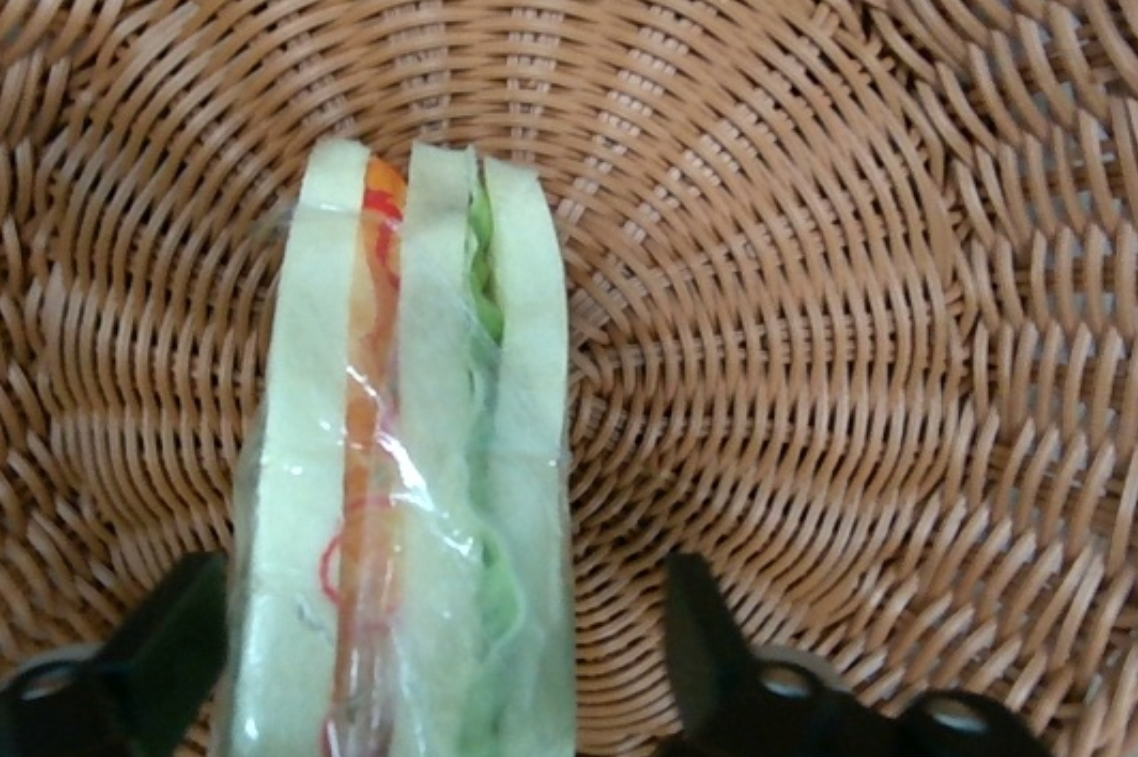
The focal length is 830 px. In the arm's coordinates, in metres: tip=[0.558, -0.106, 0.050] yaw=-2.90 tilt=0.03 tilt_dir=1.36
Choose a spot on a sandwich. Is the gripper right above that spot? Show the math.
Sandwich: at (411, 514)
Spot straight below the gripper: (451, 574)
Gap right in the picture ~ -0.002 m
Gap up in the picture ~ 0.029 m
Picture right, in the arm's axes = (cos(yaw), sin(yaw)) = (cos(-2.90), sin(-2.90)) = (-0.971, -0.239)
Picture up, in the arm's axes = (-sin(yaw), cos(yaw)) = (0.239, -0.971)
Move = gap right * picture right + gap up * picture up = -0.002 * (-0.971, -0.239) + 0.029 * (0.239, -0.971) = (0.009, -0.028) m
Target = tip + move = (0.558, -0.106) + (0.009, -0.028) = (0.567, -0.134) m
Length of the move = sqrt(0.009**2 + (-0.028)**2) = 0.029 m
Lined up (within 0.02 m)? 0.029 >= 0.02, so no
